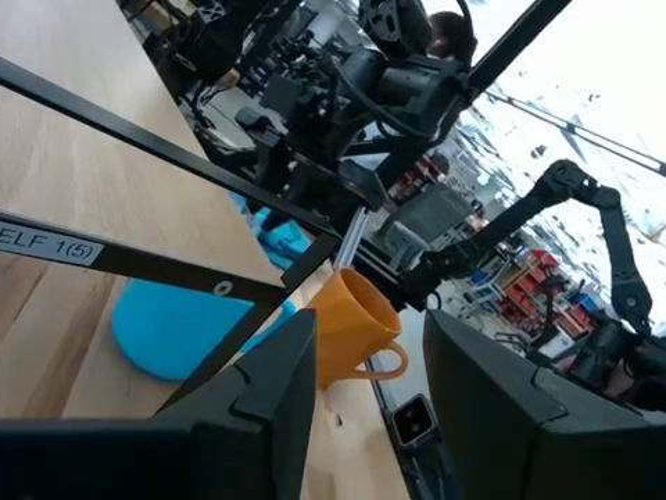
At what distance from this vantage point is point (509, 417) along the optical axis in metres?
0.07

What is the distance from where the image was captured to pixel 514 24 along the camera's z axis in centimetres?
71.8

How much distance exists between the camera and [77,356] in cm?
28.1

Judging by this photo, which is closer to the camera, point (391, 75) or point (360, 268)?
point (391, 75)

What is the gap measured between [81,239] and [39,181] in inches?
0.88

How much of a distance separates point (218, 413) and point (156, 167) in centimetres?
16.0

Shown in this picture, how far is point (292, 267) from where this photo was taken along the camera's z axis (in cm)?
20.0

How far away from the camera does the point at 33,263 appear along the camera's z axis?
1.022 ft

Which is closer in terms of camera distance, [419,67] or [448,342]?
[448,342]

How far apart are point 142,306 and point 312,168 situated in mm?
253

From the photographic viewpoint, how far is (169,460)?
3.5cm

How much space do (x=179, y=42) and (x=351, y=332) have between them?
0.51 m

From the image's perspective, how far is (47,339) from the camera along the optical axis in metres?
0.28

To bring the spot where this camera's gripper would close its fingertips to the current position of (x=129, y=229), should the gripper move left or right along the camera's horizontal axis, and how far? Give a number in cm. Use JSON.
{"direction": "left", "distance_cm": 7.7}

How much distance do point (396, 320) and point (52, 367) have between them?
30.6 cm

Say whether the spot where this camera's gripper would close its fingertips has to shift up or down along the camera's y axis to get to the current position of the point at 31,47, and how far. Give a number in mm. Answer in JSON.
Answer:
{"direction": "up", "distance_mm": 107}

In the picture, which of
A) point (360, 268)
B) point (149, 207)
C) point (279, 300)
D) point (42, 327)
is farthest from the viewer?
point (360, 268)

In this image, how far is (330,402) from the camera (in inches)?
17.76

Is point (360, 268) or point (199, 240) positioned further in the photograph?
point (360, 268)

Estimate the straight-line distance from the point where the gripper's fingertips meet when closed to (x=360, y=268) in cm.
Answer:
78.8

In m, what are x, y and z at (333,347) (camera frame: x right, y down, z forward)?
(0.001, 0.095, 0.437)

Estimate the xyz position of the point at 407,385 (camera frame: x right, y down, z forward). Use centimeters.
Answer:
(10.3, 18.7, 61.8)

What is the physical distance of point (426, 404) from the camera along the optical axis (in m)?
0.47

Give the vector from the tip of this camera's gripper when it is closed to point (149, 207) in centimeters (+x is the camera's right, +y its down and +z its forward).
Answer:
(-7.8, -3.6, 5.6)

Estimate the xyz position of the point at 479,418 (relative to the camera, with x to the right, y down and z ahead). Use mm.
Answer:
(25, 28, 75)

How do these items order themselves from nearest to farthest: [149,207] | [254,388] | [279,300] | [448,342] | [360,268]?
1. [254,388]
2. [448,342]
3. [149,207]
4. [279,300]
5. [360,268]

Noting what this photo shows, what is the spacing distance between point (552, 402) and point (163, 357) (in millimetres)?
275
